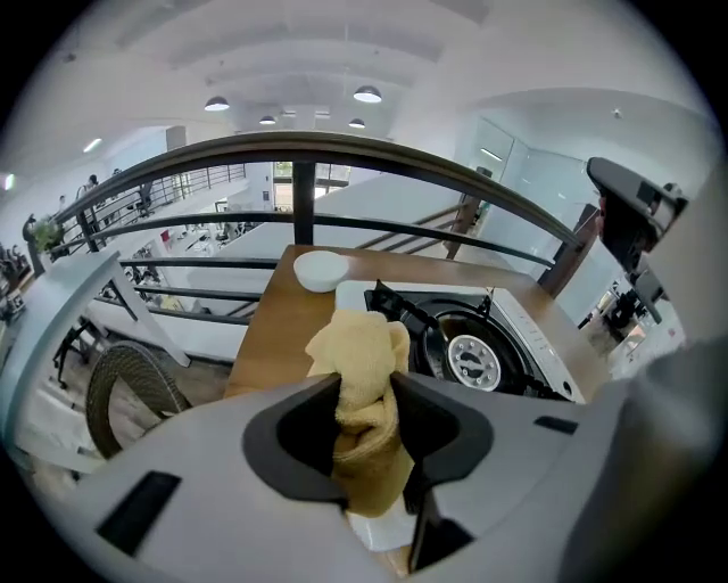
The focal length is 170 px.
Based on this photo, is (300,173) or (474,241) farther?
(474,241)

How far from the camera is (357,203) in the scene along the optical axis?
72.10 inches

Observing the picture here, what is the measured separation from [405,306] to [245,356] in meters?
0.236

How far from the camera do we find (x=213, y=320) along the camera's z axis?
729 mm

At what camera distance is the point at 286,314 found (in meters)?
0.261

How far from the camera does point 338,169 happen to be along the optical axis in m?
6.033

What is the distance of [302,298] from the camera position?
294 mm

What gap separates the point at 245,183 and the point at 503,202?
7887 millimetres

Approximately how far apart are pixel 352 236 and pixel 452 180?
1.701 m

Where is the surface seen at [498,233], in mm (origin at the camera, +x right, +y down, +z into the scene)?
(2940, -1261, 3116)

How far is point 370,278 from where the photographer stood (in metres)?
0.386

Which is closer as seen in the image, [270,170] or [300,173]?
[300,173]

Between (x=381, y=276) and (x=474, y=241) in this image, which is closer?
(x=381, y=276)

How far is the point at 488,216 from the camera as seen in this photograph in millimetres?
3173

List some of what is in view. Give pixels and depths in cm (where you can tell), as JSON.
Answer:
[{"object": "stove", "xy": [534, 335]}, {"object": "cloth", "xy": [366, 376]}, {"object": "dish", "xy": [320, 269], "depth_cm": 33.6}, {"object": "round burner", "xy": [471, 354]}]

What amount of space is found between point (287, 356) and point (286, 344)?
0.066ft

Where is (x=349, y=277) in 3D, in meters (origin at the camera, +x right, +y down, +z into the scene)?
(-0.034, -0.031, 0.379)

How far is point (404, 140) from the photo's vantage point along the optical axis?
401.4 cm
